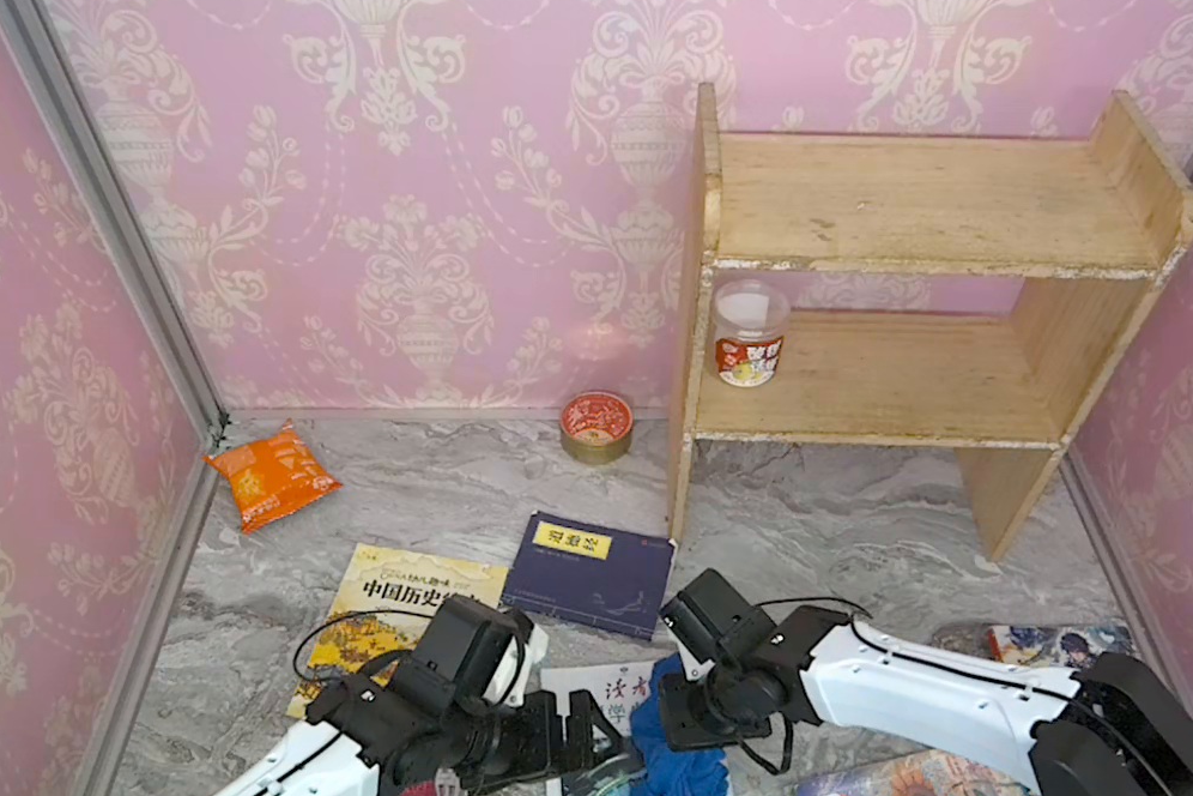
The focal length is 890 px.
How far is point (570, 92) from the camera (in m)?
0.929
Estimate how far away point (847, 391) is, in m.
0.967
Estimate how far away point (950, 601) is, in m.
1.043
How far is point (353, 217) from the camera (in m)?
1.046
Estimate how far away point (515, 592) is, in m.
1.037
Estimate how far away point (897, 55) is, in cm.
89.6
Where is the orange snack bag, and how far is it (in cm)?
(272, 477), 111.7 cm
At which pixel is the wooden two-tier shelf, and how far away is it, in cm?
(1089, 225), 79.1 cm
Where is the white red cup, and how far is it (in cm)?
(751, 318), 94.5 cm
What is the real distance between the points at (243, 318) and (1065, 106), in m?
0.993
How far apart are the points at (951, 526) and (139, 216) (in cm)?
104.7
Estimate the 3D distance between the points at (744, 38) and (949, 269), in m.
0.326
